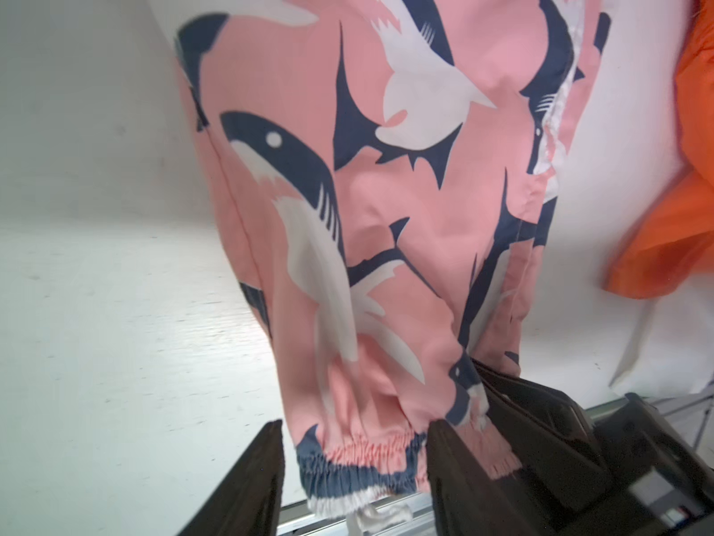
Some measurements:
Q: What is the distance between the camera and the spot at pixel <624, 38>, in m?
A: 0.246
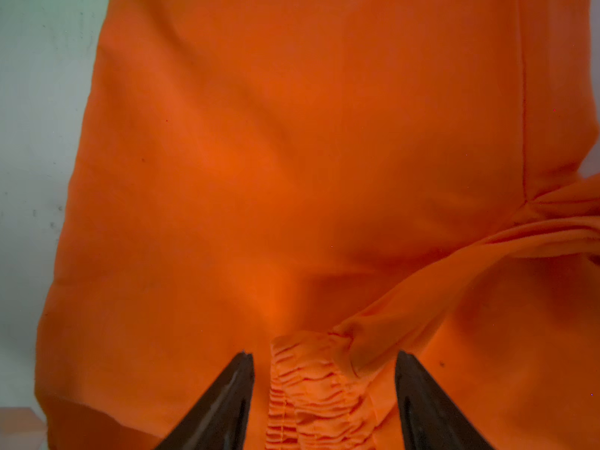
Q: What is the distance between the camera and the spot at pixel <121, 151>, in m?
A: 0.188
